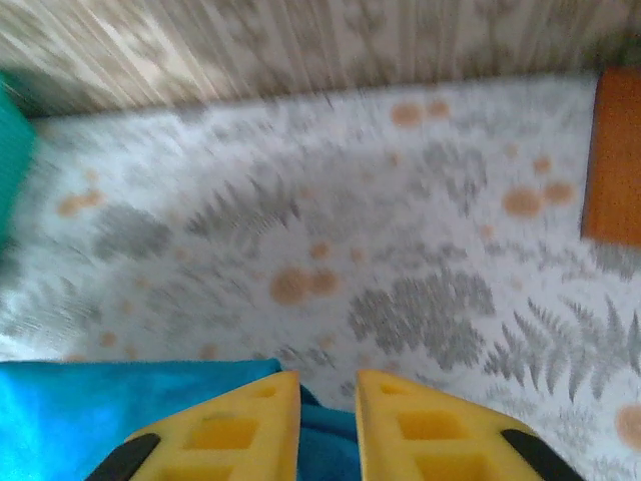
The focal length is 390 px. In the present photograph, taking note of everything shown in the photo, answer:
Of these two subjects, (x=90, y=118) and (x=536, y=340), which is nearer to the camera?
(x=536, y=340)

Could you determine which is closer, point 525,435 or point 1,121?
point 525,435

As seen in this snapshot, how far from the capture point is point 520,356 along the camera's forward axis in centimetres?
38.7

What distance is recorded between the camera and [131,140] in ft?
1.921

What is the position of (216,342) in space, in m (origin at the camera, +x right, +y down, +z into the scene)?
(-0.124, 0.119, 0.454)

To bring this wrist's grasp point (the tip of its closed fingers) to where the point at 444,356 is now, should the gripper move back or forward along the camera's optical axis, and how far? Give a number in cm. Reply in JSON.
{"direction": "forward", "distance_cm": 30.8}

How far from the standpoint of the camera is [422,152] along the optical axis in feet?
1.586

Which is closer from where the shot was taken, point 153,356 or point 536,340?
point 536,340

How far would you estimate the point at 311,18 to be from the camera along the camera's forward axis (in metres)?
0.444

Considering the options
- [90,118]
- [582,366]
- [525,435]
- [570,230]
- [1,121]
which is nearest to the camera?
[525,435]

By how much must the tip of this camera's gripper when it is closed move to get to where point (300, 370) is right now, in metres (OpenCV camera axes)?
(-0.026, 0.106, 0.332)

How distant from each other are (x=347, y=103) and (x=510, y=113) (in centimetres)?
20.7

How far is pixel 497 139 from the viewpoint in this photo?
0.470 m

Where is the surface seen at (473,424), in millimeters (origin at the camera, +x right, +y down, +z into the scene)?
(25, 31, 65)

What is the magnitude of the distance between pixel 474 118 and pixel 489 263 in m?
0.187

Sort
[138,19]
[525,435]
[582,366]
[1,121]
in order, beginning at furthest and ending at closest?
[1,121] > [138,19] > [582,366] > [525,435]

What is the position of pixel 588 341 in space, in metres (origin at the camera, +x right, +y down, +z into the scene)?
(0.260, 0.099, 0.380)

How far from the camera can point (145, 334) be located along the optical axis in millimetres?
476

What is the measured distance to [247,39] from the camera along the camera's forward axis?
0.479 meters

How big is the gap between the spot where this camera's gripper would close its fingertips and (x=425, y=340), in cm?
34.1

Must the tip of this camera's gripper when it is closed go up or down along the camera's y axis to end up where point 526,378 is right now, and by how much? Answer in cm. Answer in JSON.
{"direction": "down", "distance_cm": 10.0}

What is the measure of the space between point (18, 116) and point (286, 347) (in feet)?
1.757

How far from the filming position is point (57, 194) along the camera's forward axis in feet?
1.901

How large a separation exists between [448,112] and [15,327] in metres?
0.634

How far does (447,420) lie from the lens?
2.77 inches

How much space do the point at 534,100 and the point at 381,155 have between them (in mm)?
199

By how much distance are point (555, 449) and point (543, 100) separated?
38.6cm
